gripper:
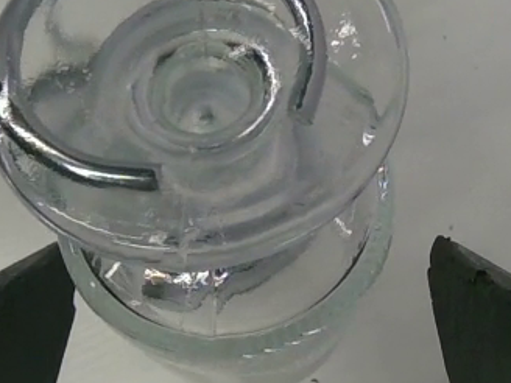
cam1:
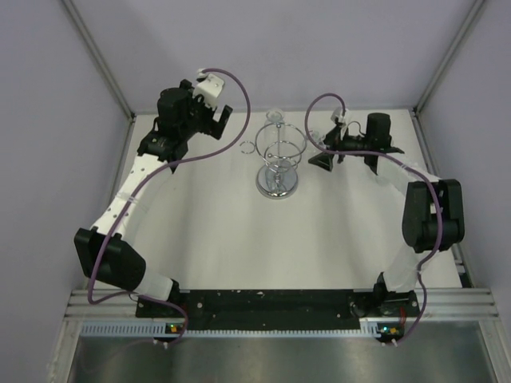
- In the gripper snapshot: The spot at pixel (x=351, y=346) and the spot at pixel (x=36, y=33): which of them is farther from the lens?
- The spot at pixel (x=351, y=346).
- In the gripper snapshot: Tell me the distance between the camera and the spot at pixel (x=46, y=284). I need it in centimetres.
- 12.9cm.
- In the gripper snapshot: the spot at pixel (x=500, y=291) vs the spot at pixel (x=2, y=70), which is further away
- The spot at pixel (x=500, y=291).
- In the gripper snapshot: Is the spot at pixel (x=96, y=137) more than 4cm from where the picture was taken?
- Yes.
